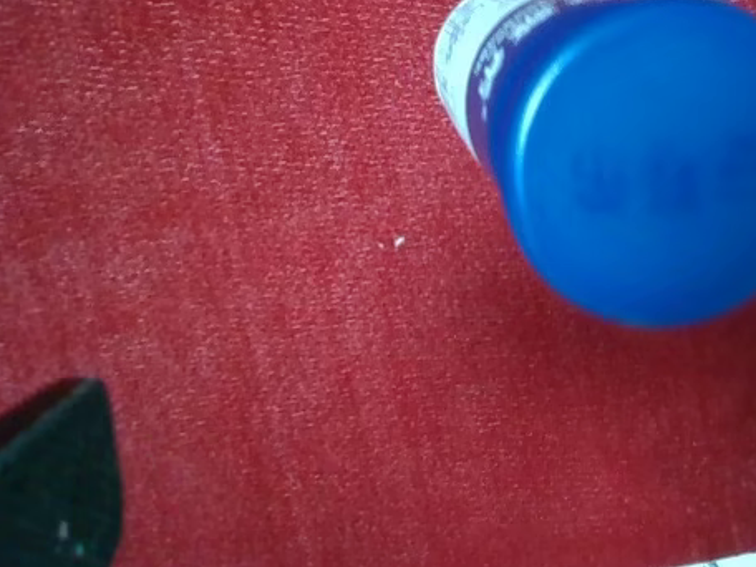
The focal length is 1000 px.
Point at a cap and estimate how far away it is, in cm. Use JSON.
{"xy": [657, 151], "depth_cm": 14.8}
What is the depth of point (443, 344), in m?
0.336
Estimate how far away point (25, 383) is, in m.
0.321
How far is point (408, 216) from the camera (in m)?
0.326
